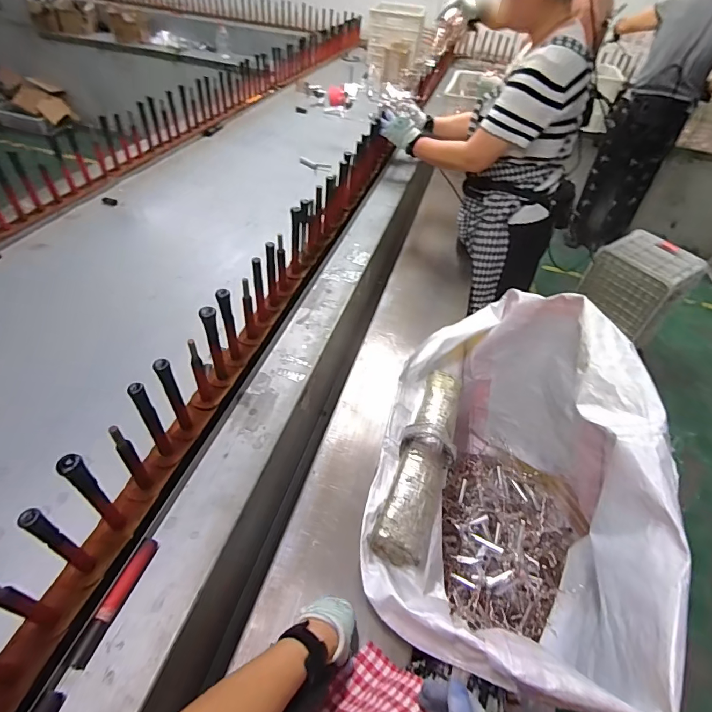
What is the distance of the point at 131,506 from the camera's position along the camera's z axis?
1.686ft

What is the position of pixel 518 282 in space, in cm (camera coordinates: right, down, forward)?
(53.6, -24.2, 136.9)

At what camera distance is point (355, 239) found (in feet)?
3.448

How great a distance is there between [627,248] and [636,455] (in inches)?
63.30

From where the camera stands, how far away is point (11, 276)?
0.829 meters

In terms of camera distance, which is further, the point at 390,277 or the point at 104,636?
the point at 390,277

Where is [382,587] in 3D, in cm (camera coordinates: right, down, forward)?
(3.9, 34.8, 62.5)

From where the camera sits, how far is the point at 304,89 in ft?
6.262

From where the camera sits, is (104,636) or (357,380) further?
(357,380)

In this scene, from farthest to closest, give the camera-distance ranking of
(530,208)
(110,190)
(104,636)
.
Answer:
(530,208), (110,190), (104,636)

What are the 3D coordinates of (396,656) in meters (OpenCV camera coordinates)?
(0.060, 0.444, 0.614)

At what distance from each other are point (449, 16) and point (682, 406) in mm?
1853

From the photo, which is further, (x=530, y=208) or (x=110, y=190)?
(x=530, y=208)

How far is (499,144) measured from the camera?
1.152 meters

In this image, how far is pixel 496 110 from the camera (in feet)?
3.642

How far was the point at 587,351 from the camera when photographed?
78.8 cm

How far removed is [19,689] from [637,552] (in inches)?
30.03

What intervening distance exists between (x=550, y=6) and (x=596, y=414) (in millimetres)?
1033

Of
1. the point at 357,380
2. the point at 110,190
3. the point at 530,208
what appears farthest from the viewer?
the point at 530,208

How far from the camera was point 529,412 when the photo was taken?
114.7 cm

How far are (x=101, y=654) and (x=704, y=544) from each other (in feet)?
6.139

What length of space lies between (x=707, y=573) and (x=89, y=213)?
2.165m

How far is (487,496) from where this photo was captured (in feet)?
3.384
